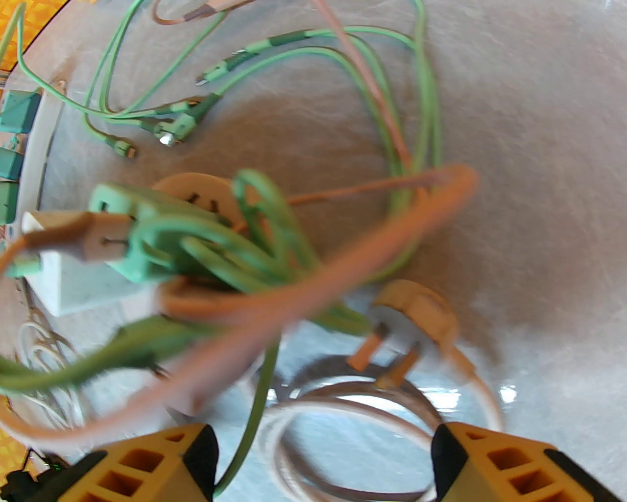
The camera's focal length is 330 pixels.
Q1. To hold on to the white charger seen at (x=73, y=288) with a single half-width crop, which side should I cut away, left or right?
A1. right

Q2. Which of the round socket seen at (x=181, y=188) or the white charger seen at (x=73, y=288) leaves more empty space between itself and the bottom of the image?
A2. the round socket

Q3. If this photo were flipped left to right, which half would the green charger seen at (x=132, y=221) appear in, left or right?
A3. right

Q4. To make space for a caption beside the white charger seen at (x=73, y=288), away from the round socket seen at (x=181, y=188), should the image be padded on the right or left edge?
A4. left

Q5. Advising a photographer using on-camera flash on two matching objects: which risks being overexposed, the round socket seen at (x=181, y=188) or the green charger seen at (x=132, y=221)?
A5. the green charger

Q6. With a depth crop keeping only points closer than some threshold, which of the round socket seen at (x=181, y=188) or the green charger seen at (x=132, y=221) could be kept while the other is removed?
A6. the green charger

